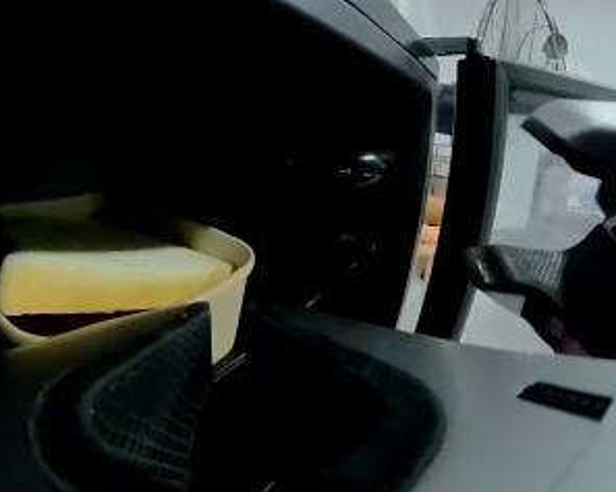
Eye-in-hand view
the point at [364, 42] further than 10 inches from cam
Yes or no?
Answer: No
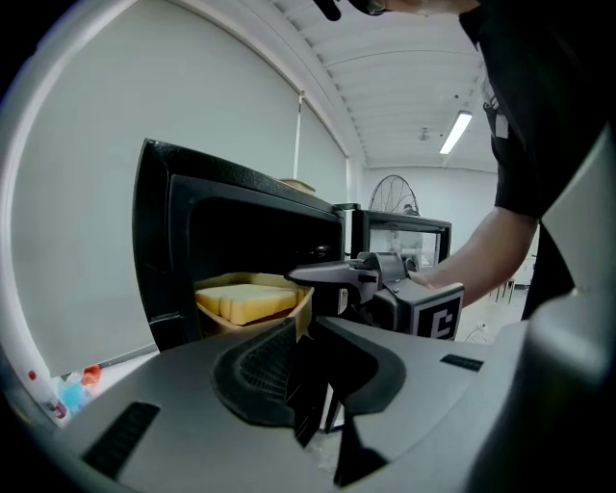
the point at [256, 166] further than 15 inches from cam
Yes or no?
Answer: Yes
